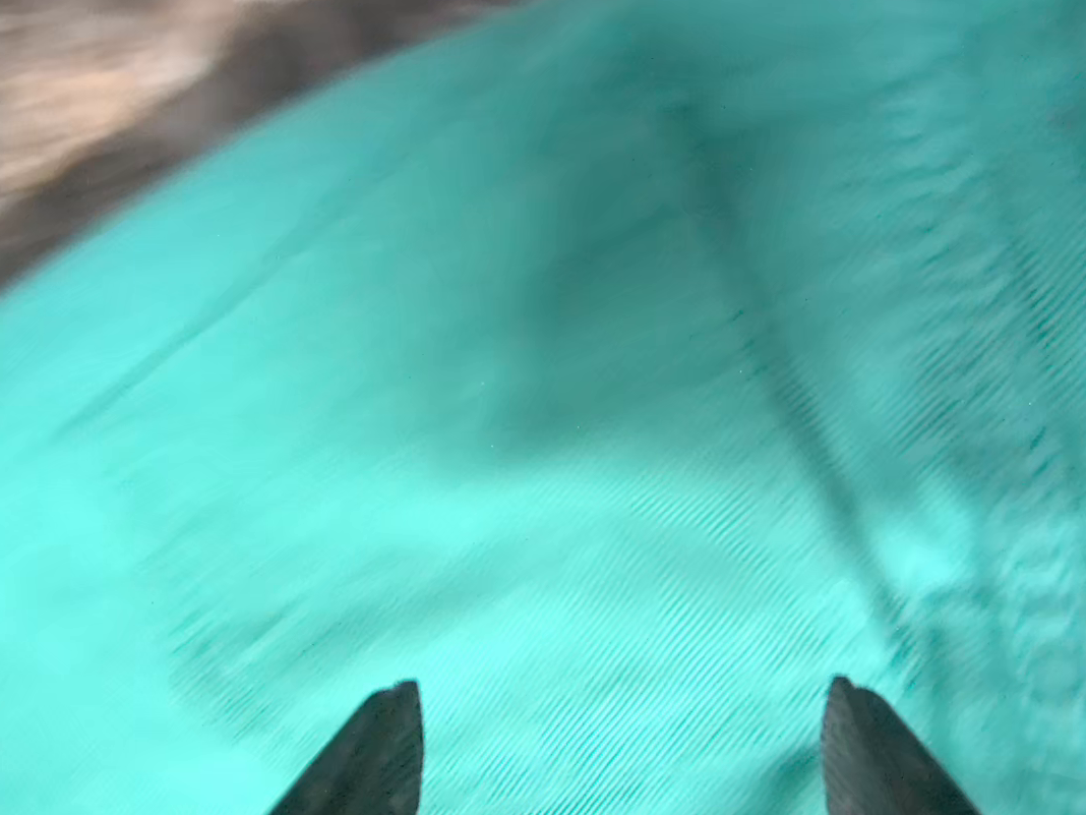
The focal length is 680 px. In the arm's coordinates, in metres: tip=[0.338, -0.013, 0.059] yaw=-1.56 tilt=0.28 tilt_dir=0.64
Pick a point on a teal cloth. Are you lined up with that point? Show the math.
Teal cloth: at (952, 297)
Where the gripper would land: (654, 534)
Gap right in the picture: about 0.051 m
Gap up in the picture: about 0.047 m
Picture right, in the arm's axes = (cos(yaw), sin(yaw)) = (cos(-1.56), sin(-1.56)) = (0.011, -1.000)
Picture up, in the arm's axes = (-sin(yaw), cos(yaw)) = (1.000, 0.011)
Move = gap right * picture right + gap up * picture up = 0.051 * (0.011, -1.000) + 0.047 * (1.000, 0.011) = (0.048, -0.050) m
New position = tip + move = (0.338, -0.013) + (0.048, -0.050) = (0.386, -0.063) m
Length of the move = sqrt(0.048^2 + (-0.050)^2) = 0.069 m
Lined up (within 0.02 m)? 0.069 >= 0.02, so no
